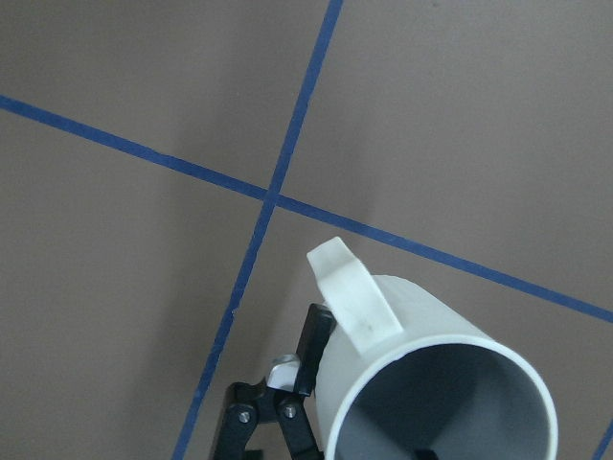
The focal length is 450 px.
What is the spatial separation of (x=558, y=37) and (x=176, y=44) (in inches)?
12.18

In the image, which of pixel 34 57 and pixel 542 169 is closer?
pixel 34 57

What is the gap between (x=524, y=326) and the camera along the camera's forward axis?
0.41m

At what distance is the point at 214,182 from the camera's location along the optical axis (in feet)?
1.19

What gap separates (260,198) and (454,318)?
222 mm

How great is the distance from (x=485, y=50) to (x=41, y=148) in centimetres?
36.1

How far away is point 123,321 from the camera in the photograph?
0.37 metres

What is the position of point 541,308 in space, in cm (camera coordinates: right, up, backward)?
(21.5, -6.9, -40.9)

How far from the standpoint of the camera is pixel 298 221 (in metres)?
0.37

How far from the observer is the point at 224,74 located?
1.140 ft

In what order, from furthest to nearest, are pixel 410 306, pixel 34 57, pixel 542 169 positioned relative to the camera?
pixel 542 169 → pixel 34 57 → pixel 410 306

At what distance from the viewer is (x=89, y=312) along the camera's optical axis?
1.216 ft

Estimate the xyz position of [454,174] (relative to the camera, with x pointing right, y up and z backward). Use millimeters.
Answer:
(125, 49, -379)

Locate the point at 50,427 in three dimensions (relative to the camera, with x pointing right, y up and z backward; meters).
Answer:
(-0.223, -0.169, -0.385)

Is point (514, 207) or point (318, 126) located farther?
point (514, 207)

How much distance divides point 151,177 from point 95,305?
0.384 ft

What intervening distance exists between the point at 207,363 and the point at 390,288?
23.8 centimetres

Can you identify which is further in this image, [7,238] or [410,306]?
[7,238]

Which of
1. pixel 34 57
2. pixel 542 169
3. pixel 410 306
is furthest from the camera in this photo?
pixel 542 169

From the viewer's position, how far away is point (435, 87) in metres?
0.36

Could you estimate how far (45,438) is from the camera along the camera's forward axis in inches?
15.19

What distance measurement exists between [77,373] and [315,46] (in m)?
0.34

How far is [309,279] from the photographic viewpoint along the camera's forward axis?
384 millimetres
